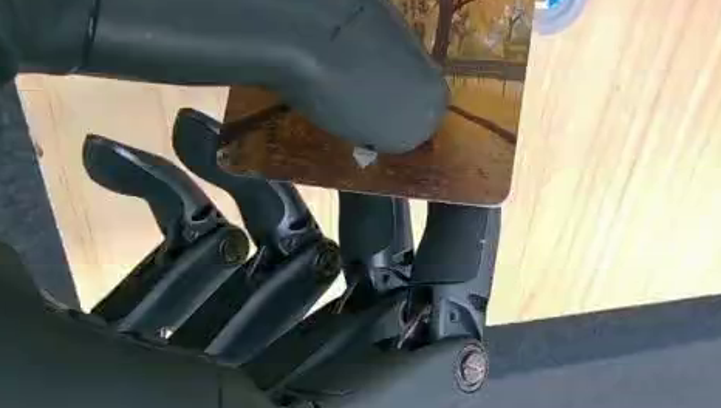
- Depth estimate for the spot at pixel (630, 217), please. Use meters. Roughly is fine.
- Approximately 0.27 meters.
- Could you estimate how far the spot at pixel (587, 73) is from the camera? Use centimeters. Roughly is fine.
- Approximately 23 centimeters.
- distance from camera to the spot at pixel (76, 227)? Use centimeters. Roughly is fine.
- Approximately 23 centimeters.
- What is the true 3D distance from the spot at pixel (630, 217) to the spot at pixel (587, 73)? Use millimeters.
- Approximately 79 millimeters.
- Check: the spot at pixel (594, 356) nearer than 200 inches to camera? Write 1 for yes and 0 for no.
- 1
